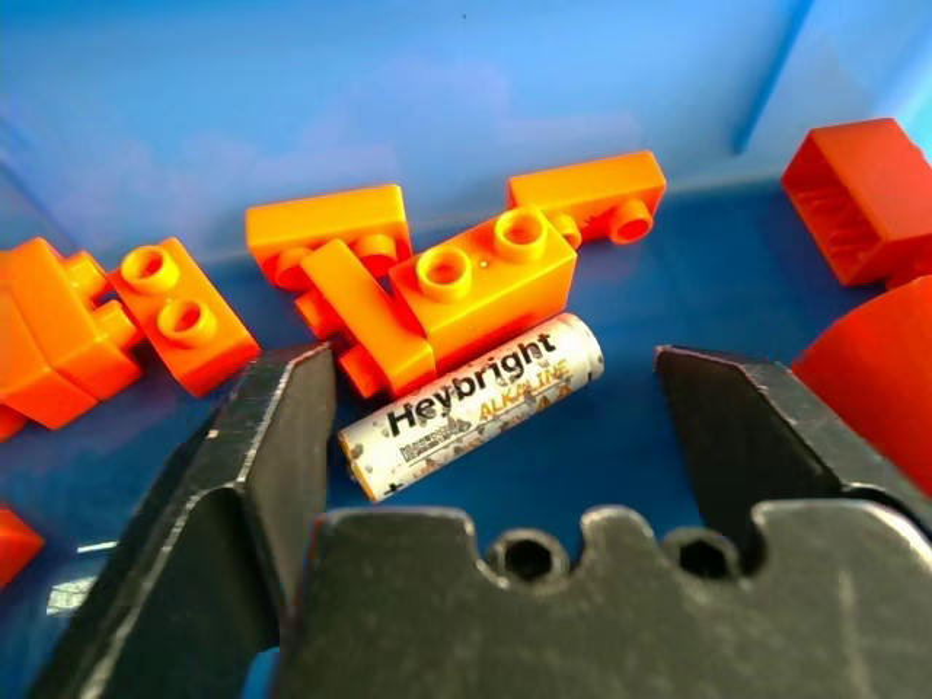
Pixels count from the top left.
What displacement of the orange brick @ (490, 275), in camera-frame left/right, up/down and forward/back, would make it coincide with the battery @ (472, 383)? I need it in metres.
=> Left by 0.003 m, down by 0.019 m and forward by 0.002 m.
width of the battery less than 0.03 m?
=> Yes.
